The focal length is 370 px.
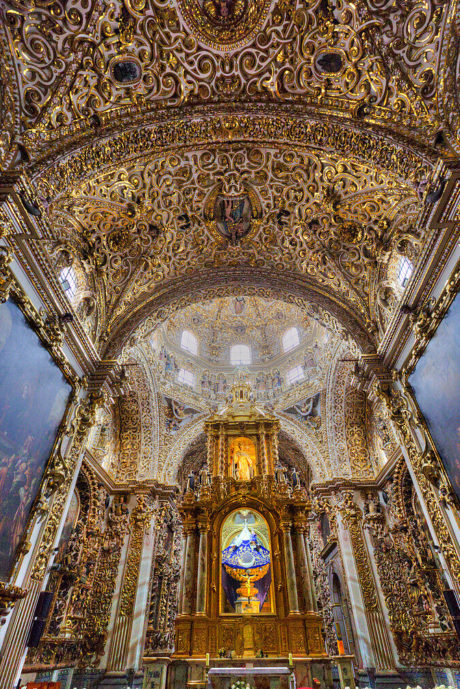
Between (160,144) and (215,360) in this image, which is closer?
(160,144)

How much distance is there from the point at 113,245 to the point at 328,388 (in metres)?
11.9

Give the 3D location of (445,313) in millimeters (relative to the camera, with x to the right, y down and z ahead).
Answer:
(4172, -609, 7221)

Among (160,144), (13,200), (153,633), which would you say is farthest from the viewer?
(153,633)

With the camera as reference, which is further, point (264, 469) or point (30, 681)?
point (264, 469)

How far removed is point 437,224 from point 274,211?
4720 mm

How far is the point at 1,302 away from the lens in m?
6.60

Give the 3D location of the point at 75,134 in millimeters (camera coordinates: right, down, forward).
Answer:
(-3340, -4547, 8120)

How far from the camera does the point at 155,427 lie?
57.8ft

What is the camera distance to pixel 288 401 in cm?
1966

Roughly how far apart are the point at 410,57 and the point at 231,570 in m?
16.1

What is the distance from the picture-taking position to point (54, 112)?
7668 mm

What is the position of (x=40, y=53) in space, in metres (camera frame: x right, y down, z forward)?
(-3.63, -5.60, 7.20)

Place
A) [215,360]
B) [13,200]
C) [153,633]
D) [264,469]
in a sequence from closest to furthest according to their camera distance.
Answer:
[13,200], [153,633], [264,469], [215,360]

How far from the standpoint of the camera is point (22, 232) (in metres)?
7.22

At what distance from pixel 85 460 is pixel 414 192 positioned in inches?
496

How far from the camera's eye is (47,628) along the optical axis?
10.9 metres

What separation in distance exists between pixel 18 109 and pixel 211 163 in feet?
14.6

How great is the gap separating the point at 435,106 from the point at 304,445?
14.6m

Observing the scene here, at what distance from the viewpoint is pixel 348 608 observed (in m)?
14.1

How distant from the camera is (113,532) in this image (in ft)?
48.6

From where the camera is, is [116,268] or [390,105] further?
[116,268]

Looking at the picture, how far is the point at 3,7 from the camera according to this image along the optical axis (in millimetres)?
6585
